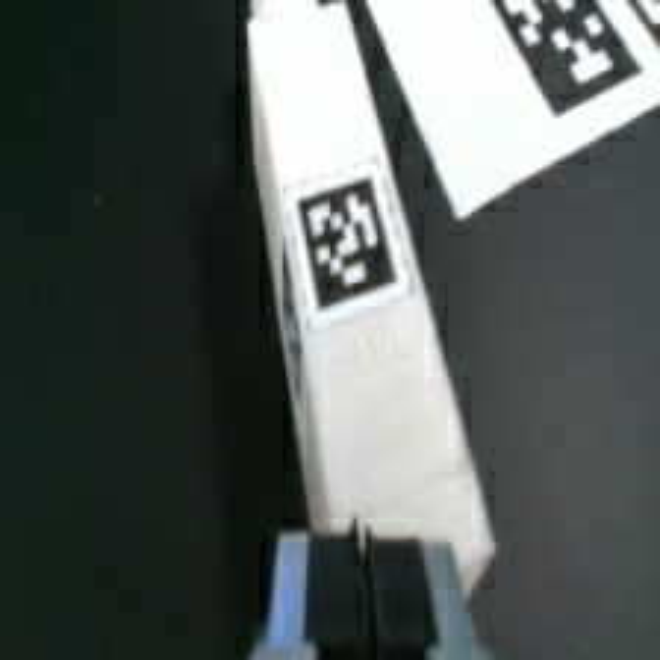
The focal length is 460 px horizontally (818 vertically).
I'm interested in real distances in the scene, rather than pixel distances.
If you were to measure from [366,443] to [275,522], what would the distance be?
0.04 metres

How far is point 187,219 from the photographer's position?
0.499 feet

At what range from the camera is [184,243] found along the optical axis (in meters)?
0.15

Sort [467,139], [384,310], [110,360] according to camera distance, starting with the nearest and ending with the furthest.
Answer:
[384,310], [110,360], [467,139]

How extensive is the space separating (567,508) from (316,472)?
73 millimetres

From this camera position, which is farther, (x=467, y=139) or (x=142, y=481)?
(x=467, y=139)

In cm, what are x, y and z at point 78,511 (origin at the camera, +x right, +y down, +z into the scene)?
(-6.6, 2.7, 12.0)

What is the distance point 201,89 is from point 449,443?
0.398ft

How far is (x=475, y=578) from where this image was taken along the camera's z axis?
0.320 ft

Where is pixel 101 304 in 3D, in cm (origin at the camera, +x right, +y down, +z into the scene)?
(-7.0, -0.3, 14.0)

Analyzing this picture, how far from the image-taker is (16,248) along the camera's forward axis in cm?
14.4

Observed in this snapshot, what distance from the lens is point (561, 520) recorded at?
0.13m

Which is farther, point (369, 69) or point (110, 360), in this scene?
point (369, 69)

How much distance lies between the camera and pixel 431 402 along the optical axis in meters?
0.10

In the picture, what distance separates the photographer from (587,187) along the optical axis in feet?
0.55

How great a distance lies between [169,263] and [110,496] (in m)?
0.04

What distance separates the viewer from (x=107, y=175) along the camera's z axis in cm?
15.6

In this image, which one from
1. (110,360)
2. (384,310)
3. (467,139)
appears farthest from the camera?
(467,139)

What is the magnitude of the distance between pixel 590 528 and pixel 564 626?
1.9 centimetres

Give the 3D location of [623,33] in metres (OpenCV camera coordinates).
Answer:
(0.124, -0.070, 0.200)

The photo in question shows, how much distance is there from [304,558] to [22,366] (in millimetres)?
105

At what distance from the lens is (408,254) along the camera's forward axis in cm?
11.4
